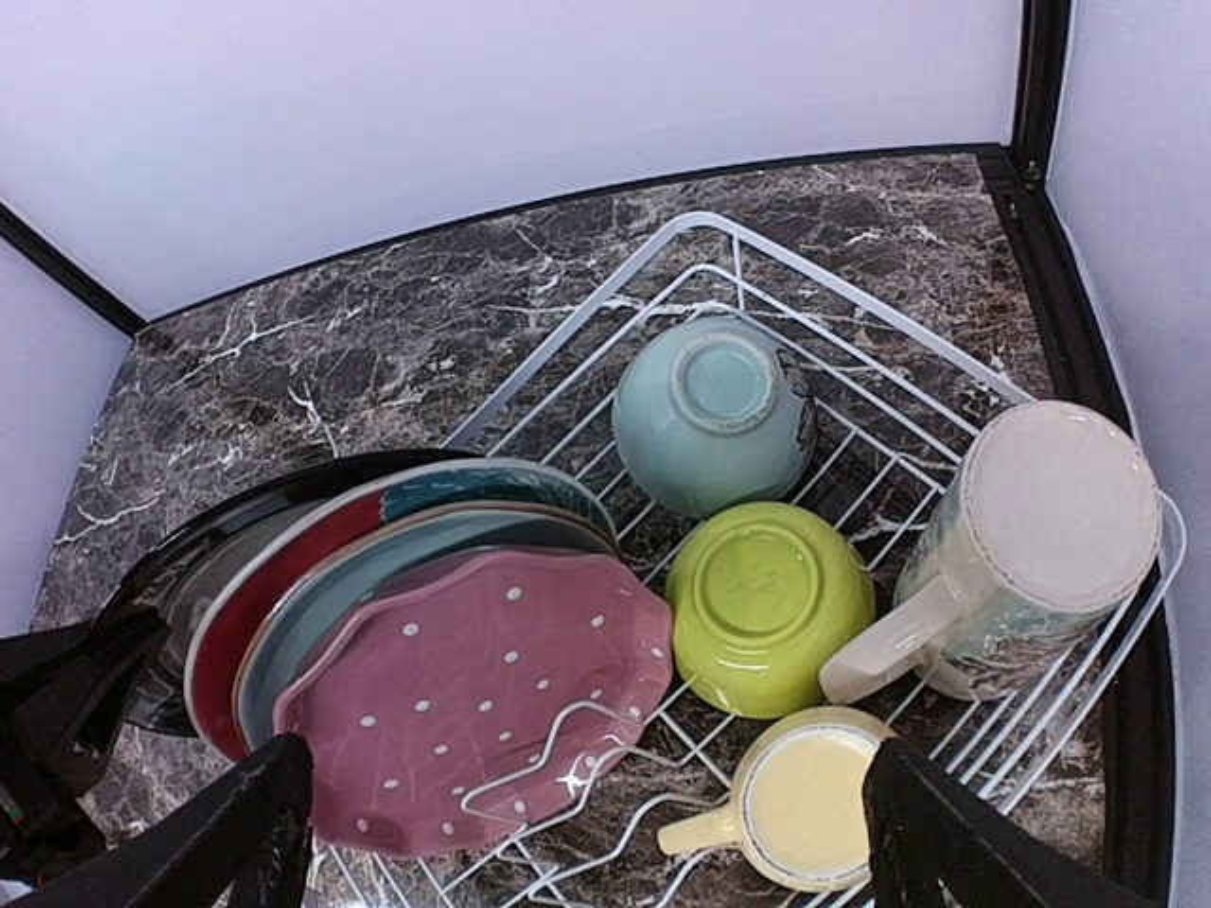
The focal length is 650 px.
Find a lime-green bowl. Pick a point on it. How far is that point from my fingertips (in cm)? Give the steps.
Where the fingertips would meet: pixel (591, 784), depth ≈ 9.4 cm
Lime-green bowl: pixel (767, 606), depth ≈ 28.0 cm
Forward = object depth − fingertip depth = 28.0 − 9.4 = 18.6 cm
Right of the fingertips ≈ 8.0 cm
Down from the fingertips ≈ 1.6 cm
Total distance = √(forward² + right² + down²) = √(18.6² + 8.0² + 1.6²) = 20.3 cm
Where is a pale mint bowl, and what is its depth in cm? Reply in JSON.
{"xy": [712, 417], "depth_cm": 31.2}
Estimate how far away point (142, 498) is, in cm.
62.2
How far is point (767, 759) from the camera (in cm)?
19.8
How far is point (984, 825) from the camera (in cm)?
6.3
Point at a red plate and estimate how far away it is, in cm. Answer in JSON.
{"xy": [284, 560], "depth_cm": 20.3}
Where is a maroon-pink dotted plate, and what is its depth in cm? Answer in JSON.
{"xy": [473, 710], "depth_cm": 26.6}
